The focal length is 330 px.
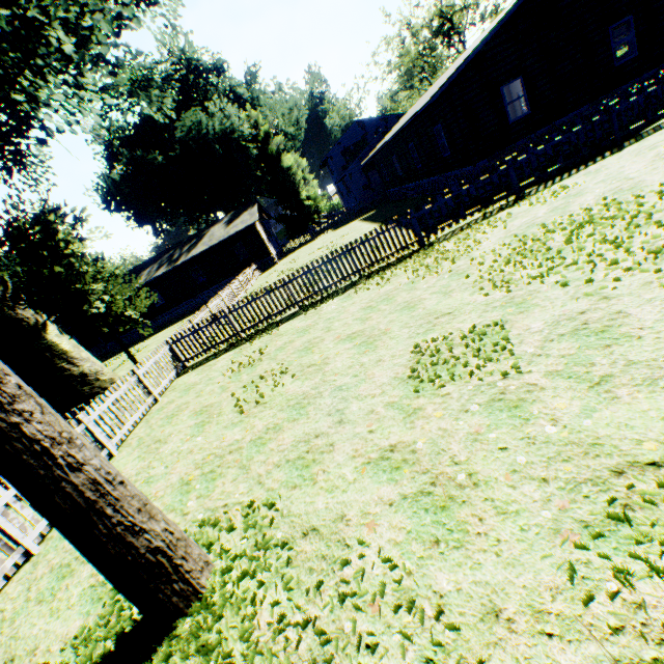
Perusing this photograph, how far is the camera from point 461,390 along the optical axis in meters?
4.25

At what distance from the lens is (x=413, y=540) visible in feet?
9.45

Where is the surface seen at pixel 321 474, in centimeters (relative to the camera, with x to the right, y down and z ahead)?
(-14, 178, 413)

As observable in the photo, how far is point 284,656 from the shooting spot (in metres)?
2.52

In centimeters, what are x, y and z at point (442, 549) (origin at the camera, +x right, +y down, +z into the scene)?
(90, 177, 270)

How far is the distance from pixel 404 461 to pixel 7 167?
3362 cm

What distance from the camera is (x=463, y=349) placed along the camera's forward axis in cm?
503

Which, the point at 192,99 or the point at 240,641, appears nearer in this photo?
the point at 240,641

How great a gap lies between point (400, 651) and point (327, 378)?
14.2 feet

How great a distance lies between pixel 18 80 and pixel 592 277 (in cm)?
1794

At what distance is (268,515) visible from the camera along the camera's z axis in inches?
155

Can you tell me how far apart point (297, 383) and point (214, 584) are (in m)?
3.76

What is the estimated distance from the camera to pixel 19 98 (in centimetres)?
1267

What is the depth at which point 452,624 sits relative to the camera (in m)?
2.26

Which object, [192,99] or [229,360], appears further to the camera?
[192,99]

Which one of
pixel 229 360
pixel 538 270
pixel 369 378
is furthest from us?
pixel 229 360

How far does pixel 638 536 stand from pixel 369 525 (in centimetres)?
200

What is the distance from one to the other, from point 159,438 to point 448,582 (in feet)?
23.8

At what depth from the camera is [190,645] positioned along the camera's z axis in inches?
116

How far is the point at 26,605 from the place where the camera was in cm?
467

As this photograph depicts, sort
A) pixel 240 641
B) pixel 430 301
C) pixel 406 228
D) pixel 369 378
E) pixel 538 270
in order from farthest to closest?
pixel 406 228, pixel 430 301, pixel 538 270, pixel 369 378, pixel 240 641

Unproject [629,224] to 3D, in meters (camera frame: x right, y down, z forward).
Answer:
(5.26, -1.90, 5.88)

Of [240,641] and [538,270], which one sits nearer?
[240,641]
